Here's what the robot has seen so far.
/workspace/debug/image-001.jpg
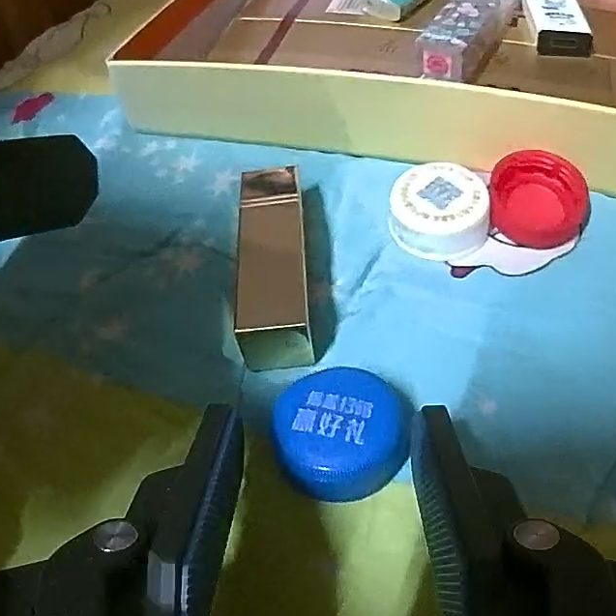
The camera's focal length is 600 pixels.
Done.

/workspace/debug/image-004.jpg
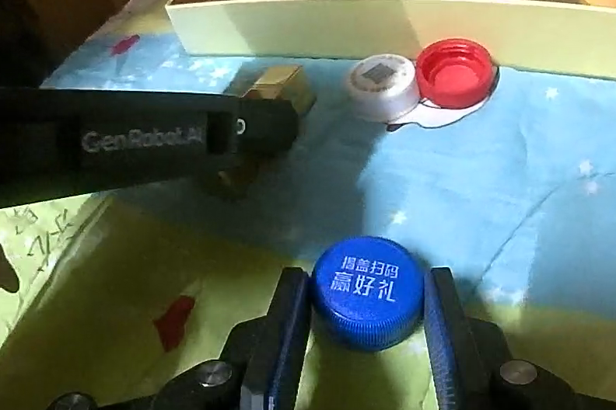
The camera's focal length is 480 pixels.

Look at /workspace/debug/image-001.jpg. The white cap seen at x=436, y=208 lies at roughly 16.7 cm from the camera.
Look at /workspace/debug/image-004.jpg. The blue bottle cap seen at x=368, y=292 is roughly 3.1 cm across.
